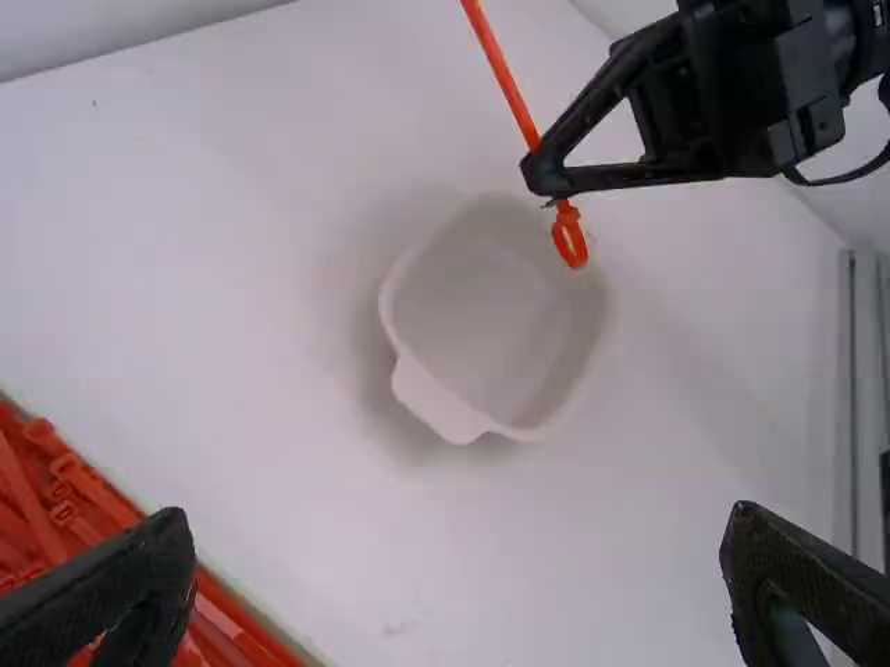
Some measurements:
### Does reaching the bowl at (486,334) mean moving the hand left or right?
Right.

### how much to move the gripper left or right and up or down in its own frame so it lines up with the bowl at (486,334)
20 millimetres right, then 97 millimetres down.

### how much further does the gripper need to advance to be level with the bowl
283 millimetres.

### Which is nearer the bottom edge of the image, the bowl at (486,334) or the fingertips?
The fingertips.

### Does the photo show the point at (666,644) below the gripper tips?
Yes.

